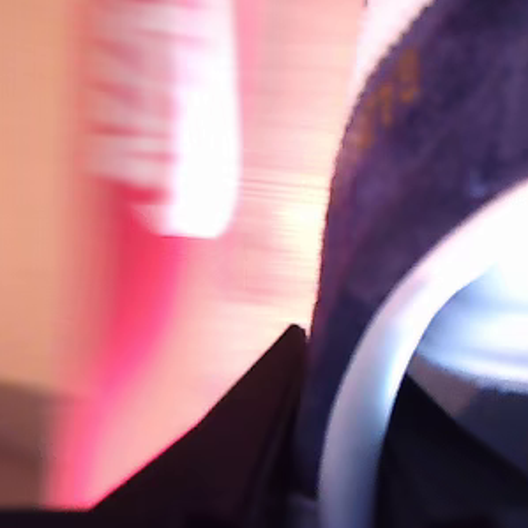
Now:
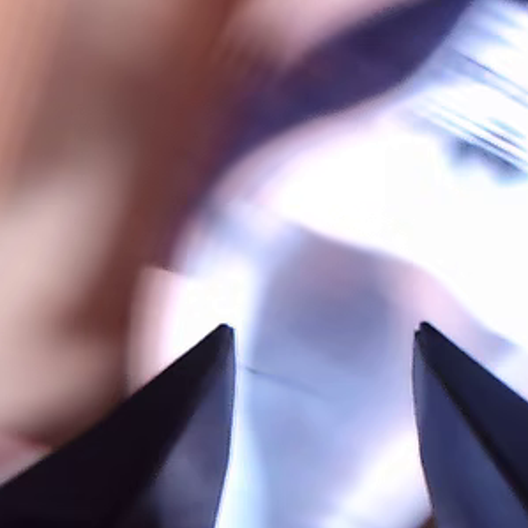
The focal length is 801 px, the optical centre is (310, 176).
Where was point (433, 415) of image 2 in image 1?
on the gripper
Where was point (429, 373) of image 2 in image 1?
on the gripper
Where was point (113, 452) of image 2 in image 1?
on the gripper
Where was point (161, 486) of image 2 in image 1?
on the gripper
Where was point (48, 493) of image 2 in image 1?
on the gripper
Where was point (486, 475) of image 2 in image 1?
on the gripper
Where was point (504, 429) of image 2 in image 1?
on the gripper
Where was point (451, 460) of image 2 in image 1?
on the gripper
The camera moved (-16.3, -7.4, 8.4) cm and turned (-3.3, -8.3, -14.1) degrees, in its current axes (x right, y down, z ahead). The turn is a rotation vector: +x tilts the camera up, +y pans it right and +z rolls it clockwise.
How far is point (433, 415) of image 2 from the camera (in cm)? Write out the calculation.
In image 1: it moves with the camera, so can't triangulate
Depth ≈ 11.4 cm
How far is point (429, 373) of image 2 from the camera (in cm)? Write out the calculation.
In image 1: it moves with the camera, so can't triangulate
Depth ≈ 11.4 cm
